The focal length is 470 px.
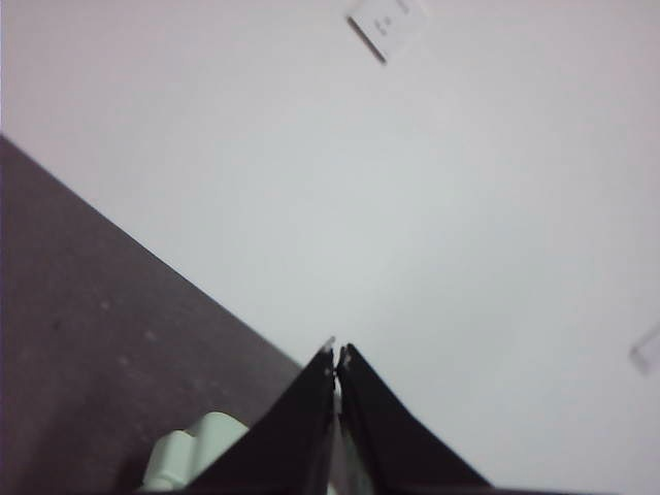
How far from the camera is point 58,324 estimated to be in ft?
1.569

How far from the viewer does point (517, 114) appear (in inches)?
30.60

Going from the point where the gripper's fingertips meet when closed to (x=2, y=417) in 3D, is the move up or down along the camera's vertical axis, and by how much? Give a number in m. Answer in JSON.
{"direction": "down", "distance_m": 0.101}

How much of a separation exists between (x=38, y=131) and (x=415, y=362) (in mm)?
732

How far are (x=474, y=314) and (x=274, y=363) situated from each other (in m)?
0.387

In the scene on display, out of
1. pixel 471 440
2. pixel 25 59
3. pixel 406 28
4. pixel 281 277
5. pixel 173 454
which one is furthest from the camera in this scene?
pixel 471 440

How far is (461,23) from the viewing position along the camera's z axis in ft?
2.357

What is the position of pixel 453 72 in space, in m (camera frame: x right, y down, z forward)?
(0.181, -0.276, 0.740)

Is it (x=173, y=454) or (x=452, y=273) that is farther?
(x=452, y=273)

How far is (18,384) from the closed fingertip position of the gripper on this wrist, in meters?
0.391

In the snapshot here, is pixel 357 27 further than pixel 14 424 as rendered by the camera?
Yes

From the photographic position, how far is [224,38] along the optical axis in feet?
2.209

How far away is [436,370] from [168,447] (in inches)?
25.75

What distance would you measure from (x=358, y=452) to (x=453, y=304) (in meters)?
0.820

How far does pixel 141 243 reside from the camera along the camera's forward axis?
2.438 feet

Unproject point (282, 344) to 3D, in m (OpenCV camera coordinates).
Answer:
(-0.101, 0.176, 0.849)

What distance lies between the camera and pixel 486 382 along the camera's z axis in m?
0.949

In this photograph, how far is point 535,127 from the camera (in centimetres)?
78.9

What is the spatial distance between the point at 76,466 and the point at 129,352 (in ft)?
0.537

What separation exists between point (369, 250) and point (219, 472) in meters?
0.748

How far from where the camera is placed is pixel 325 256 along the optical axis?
0.804 meters

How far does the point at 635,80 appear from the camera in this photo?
0.796 meters

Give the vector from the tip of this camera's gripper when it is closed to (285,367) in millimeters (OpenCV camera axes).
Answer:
(-92, 176, 682)

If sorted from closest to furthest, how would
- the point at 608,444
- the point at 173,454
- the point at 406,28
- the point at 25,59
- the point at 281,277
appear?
the point at 173,454 → the point at 25,59 → the point at 406,28 → the point at 281,277 → the point at 608,444

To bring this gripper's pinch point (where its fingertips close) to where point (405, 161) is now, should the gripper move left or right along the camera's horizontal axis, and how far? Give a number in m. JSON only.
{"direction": "right", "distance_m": 0.111}

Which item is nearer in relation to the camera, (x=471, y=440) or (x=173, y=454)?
(x=173, y=454)

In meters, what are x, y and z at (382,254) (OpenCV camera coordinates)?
(0.078, 0.011, 0.821)
